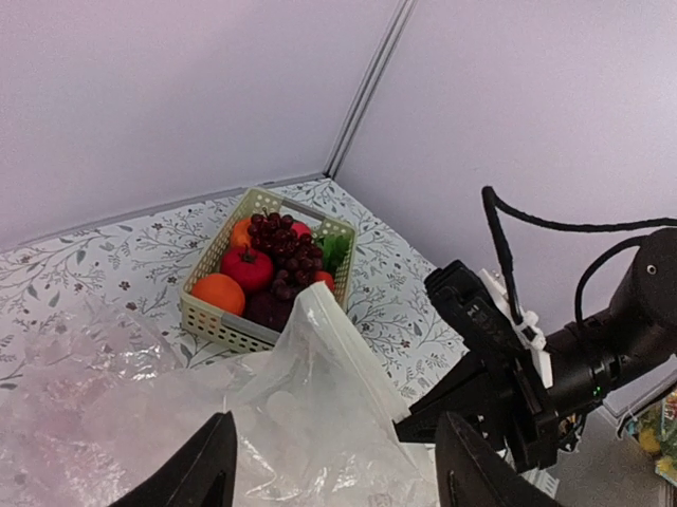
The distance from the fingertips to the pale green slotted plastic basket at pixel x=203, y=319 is thirty-seven centimetres.
